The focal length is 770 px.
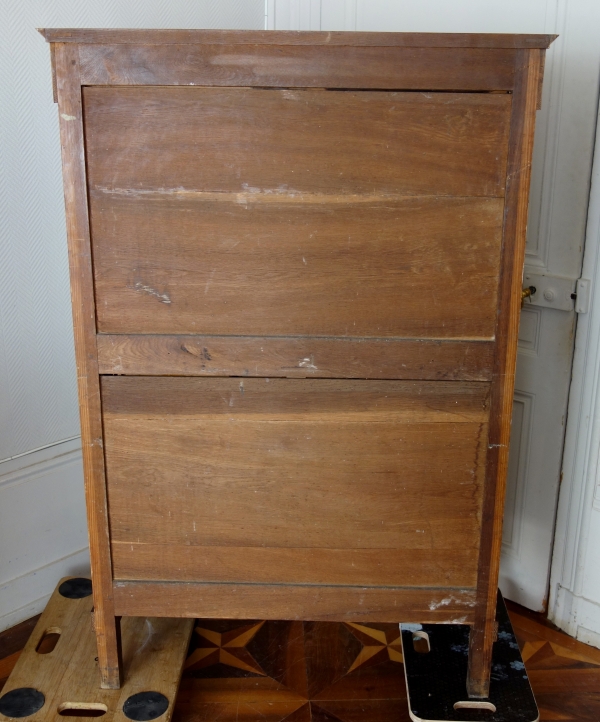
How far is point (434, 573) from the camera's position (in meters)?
1.42

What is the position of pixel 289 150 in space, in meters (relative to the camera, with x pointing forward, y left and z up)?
(1.22, 0.02, 0.34)

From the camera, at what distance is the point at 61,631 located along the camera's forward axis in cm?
170

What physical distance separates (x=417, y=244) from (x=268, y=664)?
3.28 ft

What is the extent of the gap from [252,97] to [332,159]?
0.52 ft

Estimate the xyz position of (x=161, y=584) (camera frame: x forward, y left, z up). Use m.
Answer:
(1.44, 0.26, -0.42)

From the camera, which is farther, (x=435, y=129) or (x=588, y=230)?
(x=588, y=230)

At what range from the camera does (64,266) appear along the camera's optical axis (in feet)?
5.92

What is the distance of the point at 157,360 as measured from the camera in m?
1.32

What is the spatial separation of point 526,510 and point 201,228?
1.12 m

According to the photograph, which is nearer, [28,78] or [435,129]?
[435,129]

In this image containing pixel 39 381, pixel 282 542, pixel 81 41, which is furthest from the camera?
pixel 39 381

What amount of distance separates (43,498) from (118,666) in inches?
20.3

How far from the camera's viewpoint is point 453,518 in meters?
1.39

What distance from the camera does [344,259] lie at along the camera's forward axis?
4.15 feet

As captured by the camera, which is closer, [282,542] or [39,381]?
[282,542]

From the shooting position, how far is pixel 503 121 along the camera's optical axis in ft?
3.98

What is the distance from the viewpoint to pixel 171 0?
5.90 ft

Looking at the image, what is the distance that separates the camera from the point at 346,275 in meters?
1.27

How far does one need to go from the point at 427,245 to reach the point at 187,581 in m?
0.75

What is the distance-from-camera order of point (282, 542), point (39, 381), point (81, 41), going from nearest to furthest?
1. point (81, 41)
2. point (282, 542)
3. point (39, 381)

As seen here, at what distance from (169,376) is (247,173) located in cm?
37

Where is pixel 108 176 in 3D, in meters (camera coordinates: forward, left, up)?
(1.24, 0.31, 0.30)
